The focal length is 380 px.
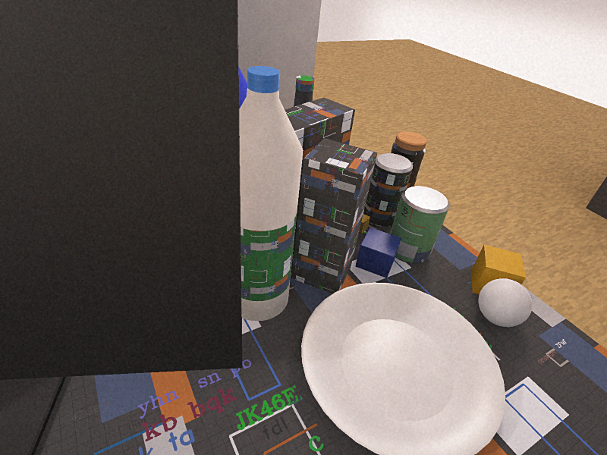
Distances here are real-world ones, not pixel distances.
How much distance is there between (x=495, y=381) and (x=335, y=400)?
193 millimetres

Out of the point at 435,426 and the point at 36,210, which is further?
the point at 435,426

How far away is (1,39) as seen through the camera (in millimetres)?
169

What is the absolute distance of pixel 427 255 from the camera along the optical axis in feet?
2.04

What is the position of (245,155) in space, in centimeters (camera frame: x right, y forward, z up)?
(-5.6, 36.4, 7.0)

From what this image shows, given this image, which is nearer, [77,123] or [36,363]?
[77,123]

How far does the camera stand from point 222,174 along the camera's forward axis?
224 mm

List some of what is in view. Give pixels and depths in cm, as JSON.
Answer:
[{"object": "block", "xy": [378, 252], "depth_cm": 57.3}, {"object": "bottle", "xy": [266, 196], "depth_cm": 38.5}, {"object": "ball", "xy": [505, 302], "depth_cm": 50.0}, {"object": "can", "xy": [419, 223], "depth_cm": 57.4}]

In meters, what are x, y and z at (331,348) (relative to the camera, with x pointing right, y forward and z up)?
(0.035, 0.473, -0.152)

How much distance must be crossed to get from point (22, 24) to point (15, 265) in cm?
15.5

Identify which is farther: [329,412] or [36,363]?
[329,412]

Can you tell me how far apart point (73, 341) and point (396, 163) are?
52.3cm

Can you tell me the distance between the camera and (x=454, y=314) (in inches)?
20.42

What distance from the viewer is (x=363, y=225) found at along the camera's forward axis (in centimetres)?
66.9

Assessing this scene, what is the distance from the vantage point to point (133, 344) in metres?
0.31

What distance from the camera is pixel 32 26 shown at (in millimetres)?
168

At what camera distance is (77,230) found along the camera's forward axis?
0.24 m

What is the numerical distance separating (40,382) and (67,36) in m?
0.39
